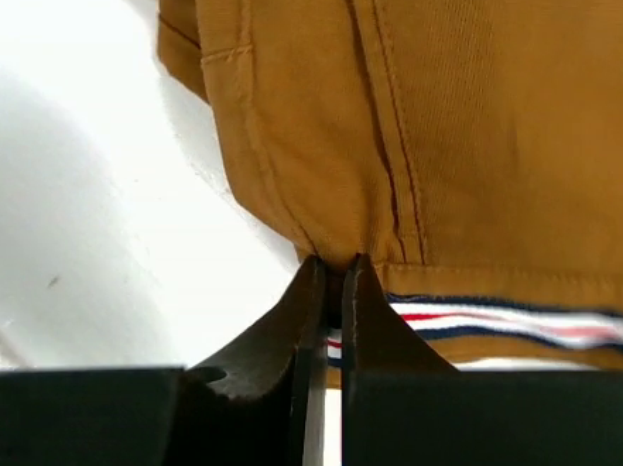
how far away is the spot at column 27, row 120 from the camera in this shot
a. 16.2 inches
b. 7.5 inches
c. 3.5 inches
b.
I'm trying to tell which is farther from the camera, the spot at column 307, row 171 or the spot at column 269, row 261.
a. the spot at column 307, row 171
b. the spot at column 269, row 261
b.
Out of the spot at column 167, row 232 and the trousers at pixel column 514, row 64, which is closer in?
a. the spot at column 167, row 232
b. the trousers at pixel column 514, row 64
b.
Next: the spot at column 226, row 105 or the spot at column 270, row 288, which is closer to the camera?
a. the spot at column 226, row 105
b. the spot at column 270, row 288
a.
What distance is the spot at column 431, row 58 from the camera at?
a. 5.8 inches
b. 2.8 inches
a.
How far is the spot at column 167, row 232 located from the trousers at pixel column 514, row 64?
a. 2.7 inches
b. 1.4 inches
c. 5.1 inches
d. 9.7 inches
c.
